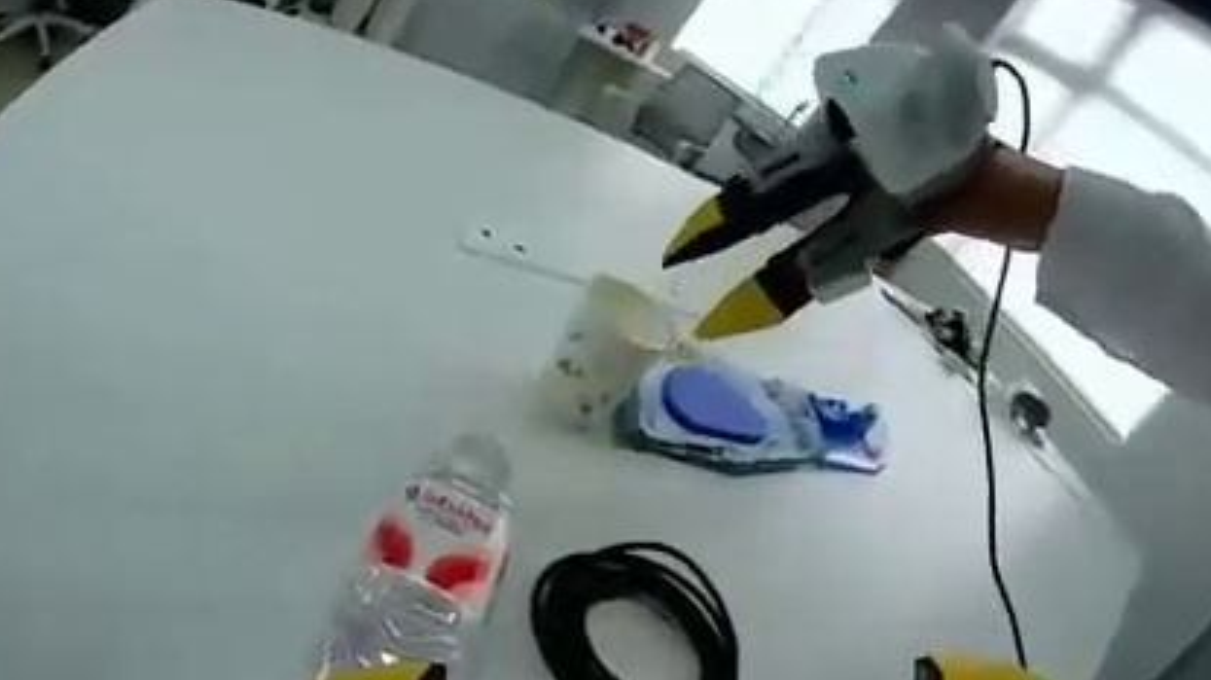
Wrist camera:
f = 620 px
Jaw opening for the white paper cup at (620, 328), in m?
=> 0.055 m.
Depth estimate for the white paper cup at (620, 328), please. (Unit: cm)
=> 34.7 cm.
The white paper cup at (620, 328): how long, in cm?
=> 9.8 cm.
